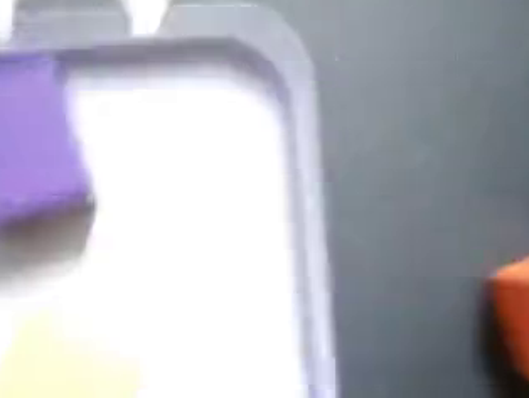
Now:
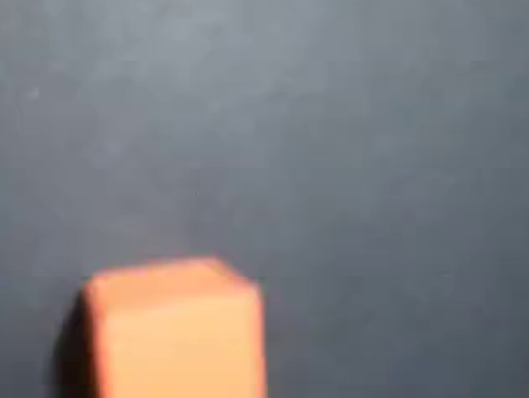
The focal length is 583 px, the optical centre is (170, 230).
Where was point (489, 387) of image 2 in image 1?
out of view
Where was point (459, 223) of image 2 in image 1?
out of view
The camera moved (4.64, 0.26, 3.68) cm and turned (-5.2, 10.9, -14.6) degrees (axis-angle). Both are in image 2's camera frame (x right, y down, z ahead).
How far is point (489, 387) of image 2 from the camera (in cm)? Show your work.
In image 1: out of view, so can't triangulate
Estimated depth ≈ 12.5 cm
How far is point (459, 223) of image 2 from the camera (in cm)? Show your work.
In image 1: out of view, so can't triangulate
Estimated depth ≈ 11.5 cm
